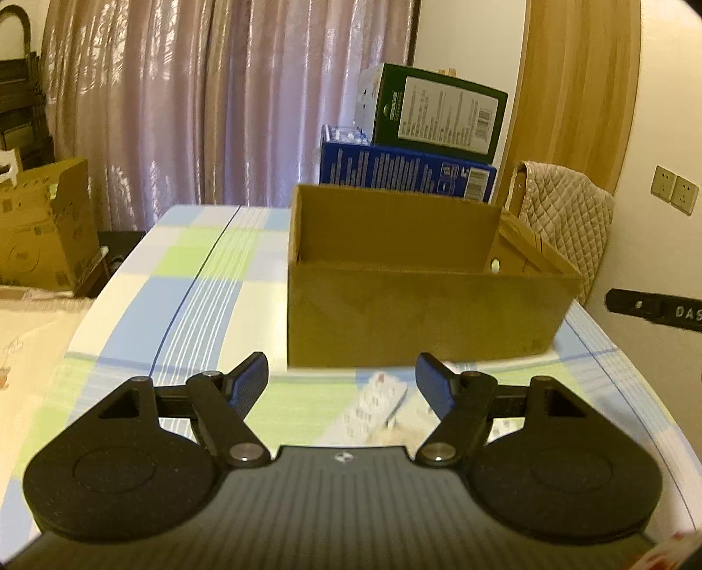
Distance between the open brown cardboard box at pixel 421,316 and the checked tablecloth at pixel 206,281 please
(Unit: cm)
The direct distance between the open brown cardboard box at pixel 421,316 and the checked tablecloth at pixel 206,281 works out to 30.4 centimeters.
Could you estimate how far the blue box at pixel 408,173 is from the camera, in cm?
The camera's distance to the blue box at pixel 408,173 comes out to 47.2 centimeters.
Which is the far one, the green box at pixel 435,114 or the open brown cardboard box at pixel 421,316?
Comparing the green box at pixel 435,114 with the open brown cardboard box at pixel 421,316, the object at greater depth is the green box.
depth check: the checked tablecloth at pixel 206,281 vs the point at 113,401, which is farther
As for the checked tablecloth at pixel 206,281 and the point at 113,401, the farther away is the checked tablecloth at pixel 206,281.
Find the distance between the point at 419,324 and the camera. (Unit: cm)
The point at 419,324 is at a depth of 31.0 centimeters.
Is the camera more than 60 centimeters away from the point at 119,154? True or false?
True
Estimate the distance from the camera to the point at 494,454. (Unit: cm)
The distance between the lens and the point at 494,454 is 5.5 centimeters.
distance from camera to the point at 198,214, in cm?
The camera sees the point at 198,214 at a depth of 62.6 centimeters.
